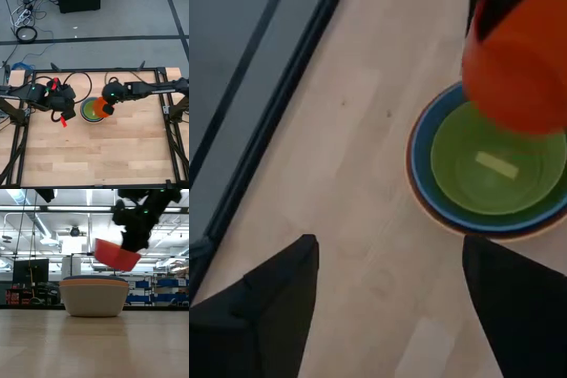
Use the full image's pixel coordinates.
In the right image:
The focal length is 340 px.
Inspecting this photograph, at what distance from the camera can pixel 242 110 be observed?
4.928 ft

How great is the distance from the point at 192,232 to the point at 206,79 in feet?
2.477

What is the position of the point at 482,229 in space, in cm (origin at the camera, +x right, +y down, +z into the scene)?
(8.9, 3.5, 29.6)

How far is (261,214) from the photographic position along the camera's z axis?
0.474 m

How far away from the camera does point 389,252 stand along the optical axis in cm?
40.2

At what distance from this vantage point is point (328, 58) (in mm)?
504

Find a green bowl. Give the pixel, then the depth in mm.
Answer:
[499, 158], 359 mm

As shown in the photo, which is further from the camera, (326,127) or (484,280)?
(326,127)

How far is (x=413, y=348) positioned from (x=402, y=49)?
1.239 feet

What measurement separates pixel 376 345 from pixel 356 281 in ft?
0.244

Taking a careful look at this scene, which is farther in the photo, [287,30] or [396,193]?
[287,30]

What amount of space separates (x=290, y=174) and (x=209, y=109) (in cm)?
133.0

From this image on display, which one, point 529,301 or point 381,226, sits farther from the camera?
point 381,226

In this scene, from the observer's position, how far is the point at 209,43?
1.681 metres

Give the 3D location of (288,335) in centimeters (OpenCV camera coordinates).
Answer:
(-2.0, 3.3, 7.5)

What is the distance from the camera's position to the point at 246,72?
154.7 cm

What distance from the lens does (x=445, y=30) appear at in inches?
17.81

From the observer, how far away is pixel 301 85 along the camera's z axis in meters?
0.506
